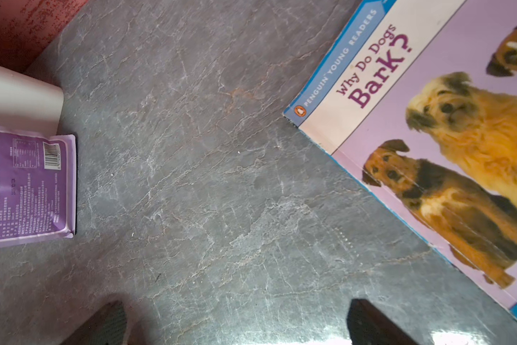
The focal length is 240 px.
Query: Robot, how far are your fingertips from the dog book? (in centimeters) Spell it out.
Result: Twenty-one centimetres.
